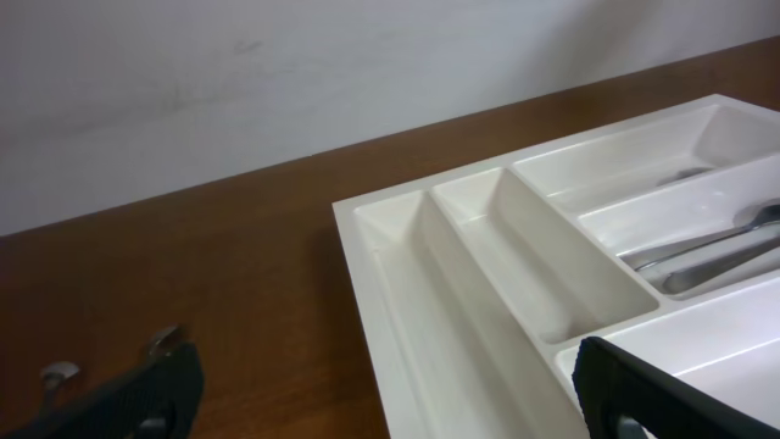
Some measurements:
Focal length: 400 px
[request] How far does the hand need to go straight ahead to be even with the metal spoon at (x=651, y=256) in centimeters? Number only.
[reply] 20.2
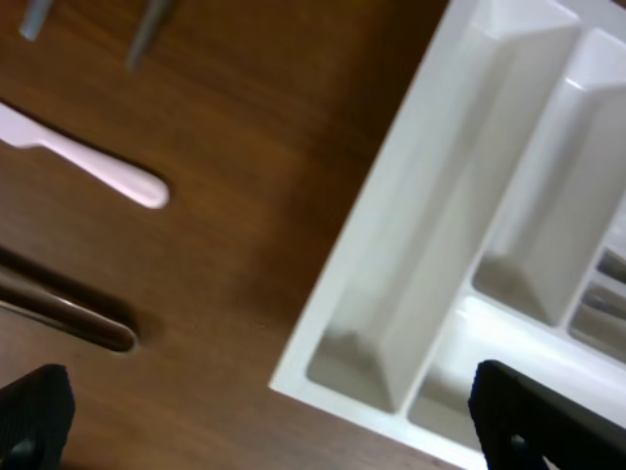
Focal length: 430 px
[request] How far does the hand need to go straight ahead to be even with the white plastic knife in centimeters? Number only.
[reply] 22.2
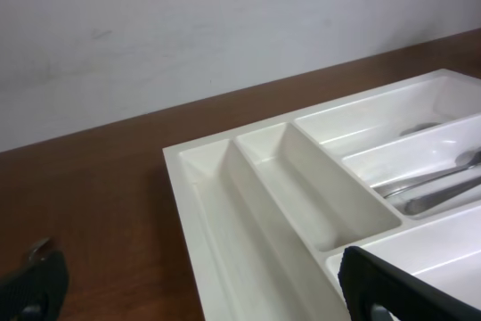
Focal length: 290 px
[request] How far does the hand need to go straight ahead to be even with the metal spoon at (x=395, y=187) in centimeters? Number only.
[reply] 20.2
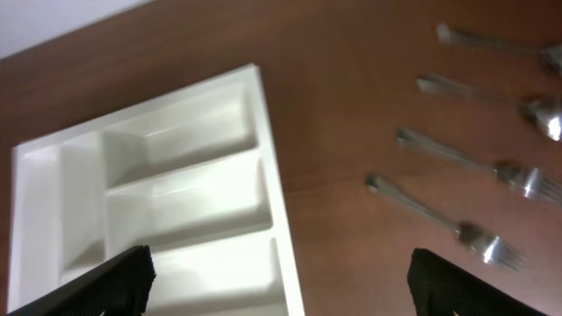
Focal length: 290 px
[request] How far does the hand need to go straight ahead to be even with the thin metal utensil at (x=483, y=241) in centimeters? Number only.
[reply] 17.9
